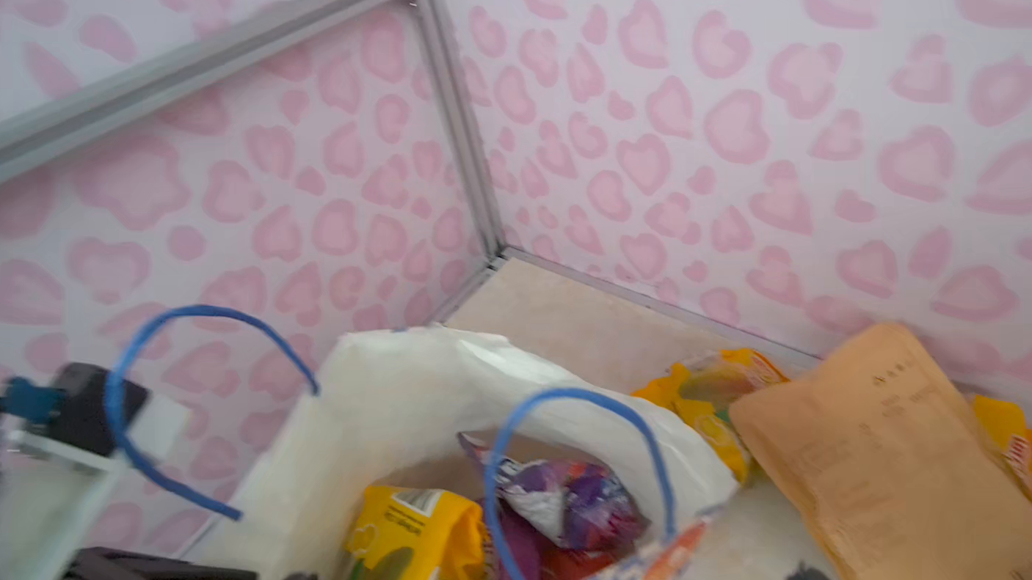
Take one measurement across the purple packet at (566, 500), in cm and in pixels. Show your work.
Physical size ≈ 6.9 cm
Edge pixels: (541, 533), (597, 460)
Size in pixels = √((597 - 541)² + (533 - 460)²) = 92 px
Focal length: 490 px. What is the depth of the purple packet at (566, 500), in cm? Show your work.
Distance = focal length · physical size / size in pixels = 490 · 6.9 / 92 = 36.8 cm
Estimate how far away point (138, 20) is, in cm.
43.9
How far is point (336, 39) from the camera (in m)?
0.578
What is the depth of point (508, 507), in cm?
40.3
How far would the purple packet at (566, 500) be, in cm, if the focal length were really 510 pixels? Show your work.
Distance = focal length · physical size / size in pixels = 510 · 6.9 / 92 = 38.2 cm
